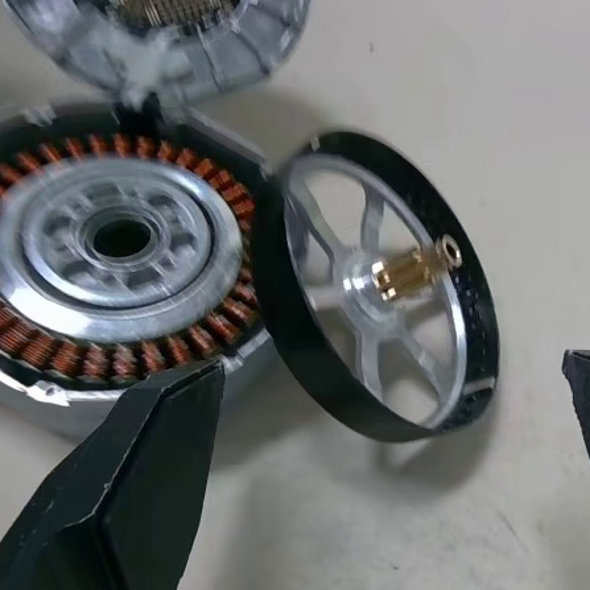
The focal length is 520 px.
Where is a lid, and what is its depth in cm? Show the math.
Location: (374, 291)
Endpoints: (302, 152), (443, 433)
Size in the image = √((443 - 302)² + (433 - 152)²) = 314 px
Actual size ≈ 7.9 cm
Distance = focal length · actual size / size in the image = 520 · 7.9 / 314 = 13.1 cm
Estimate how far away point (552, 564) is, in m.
0.138
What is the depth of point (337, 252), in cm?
14.3
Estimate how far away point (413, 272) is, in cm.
13.9
